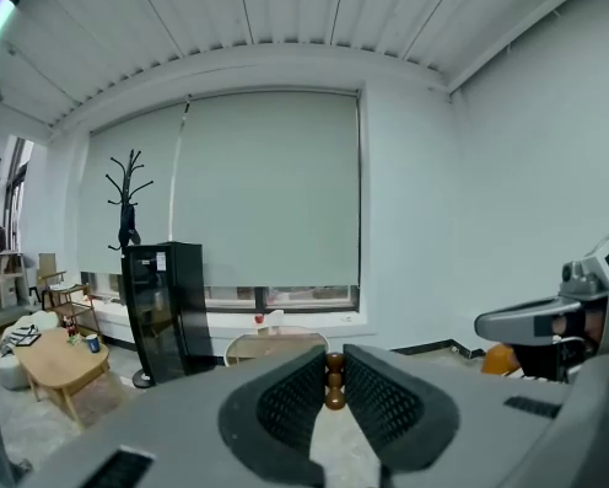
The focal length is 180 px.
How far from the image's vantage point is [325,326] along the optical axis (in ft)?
4.56

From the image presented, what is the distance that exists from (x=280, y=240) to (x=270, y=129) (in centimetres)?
102.8

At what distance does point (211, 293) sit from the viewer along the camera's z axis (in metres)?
1.85

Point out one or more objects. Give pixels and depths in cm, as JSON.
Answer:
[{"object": "spoon", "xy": [333, 384], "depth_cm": 9.3}]

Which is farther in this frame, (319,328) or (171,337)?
(319,328)

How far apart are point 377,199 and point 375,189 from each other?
0.08 m

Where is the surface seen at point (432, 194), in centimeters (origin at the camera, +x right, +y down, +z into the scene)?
(112.0, -45.9, 138.5)

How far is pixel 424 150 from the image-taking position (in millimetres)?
1385

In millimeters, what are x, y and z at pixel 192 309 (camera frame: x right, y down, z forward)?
(-800, 441, 1190)

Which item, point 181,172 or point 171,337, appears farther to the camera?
point 181,172

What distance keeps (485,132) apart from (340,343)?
2.29 metres

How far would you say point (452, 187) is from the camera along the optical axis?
1.39 m

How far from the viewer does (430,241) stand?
138.6 cm

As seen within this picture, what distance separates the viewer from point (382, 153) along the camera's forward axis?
1.38 meters

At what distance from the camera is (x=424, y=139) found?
1385mm

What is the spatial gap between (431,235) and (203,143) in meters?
2.26

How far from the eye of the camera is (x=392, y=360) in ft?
0.23

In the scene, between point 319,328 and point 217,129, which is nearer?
point 319,328
